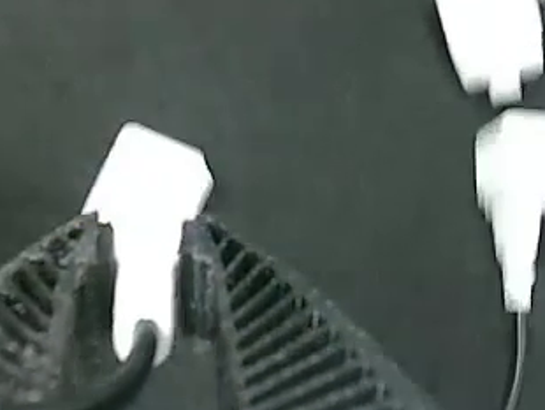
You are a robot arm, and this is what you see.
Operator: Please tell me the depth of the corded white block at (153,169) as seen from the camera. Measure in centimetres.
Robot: 26.3 cm
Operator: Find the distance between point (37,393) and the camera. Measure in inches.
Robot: 3.6 in
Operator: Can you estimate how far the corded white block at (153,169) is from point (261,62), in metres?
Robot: 0.069 m
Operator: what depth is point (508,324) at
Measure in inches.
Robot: 11.3 in
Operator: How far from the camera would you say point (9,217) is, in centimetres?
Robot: 26.7 cm
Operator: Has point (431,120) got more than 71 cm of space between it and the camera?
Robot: no
